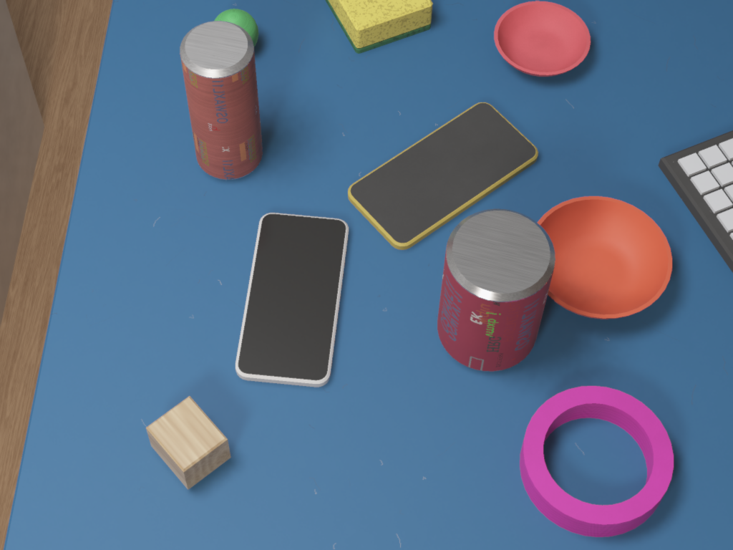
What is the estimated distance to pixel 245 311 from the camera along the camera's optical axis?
1.012 metres

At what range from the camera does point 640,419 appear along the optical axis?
0.953 meters

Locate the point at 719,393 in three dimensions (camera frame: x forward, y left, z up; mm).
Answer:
(991, -256, -86)

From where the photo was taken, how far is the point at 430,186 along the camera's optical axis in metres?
1.071

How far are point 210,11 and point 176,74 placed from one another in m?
0.073

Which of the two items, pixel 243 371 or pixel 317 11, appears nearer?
pixel 243 371

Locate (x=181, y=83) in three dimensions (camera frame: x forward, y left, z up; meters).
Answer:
(1.131, 0.153, 0.159)

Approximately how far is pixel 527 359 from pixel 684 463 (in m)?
0.134

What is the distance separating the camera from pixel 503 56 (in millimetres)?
1125

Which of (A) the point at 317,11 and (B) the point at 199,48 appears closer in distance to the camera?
(B) the point at 199,48

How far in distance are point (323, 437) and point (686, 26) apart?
49.2 cm

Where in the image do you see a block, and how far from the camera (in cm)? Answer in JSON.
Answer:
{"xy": [188, 442], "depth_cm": 92.9}

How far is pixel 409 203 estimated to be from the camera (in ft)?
3.488

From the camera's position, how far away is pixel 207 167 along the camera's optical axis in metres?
1.071

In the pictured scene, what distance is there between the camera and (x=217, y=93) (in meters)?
0.984

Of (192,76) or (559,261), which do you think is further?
(559,261)

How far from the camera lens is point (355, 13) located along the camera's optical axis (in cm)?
113.1

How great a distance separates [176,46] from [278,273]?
246mm
